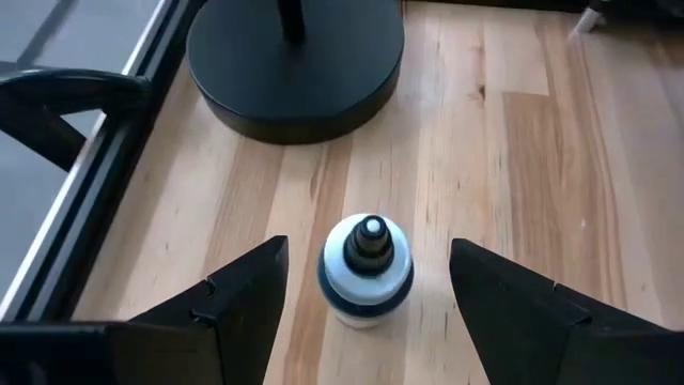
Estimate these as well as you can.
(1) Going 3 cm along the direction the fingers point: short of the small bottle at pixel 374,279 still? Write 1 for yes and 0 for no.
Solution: 0
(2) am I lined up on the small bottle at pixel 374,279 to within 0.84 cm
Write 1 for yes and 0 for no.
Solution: 0
